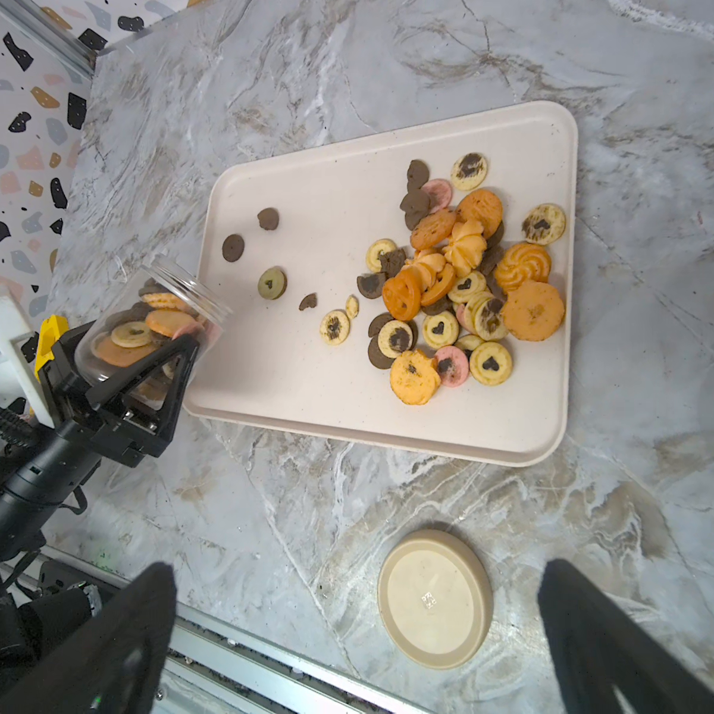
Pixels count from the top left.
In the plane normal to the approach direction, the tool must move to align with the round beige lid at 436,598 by 5 centimeters to the right and 18 centimeters down.
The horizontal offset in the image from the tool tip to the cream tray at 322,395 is 4 centimeters to the left.
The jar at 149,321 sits 28 centimeters from the gripper's fingertips.
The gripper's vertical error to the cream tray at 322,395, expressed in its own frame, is 11 centimeters down.
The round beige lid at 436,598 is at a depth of 28 centimeters.
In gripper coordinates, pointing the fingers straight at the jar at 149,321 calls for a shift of 16 centimeters to the left and 3 centimeters down.
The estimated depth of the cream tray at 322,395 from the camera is 37 centimeters.
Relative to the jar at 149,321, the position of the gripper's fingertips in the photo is lower.
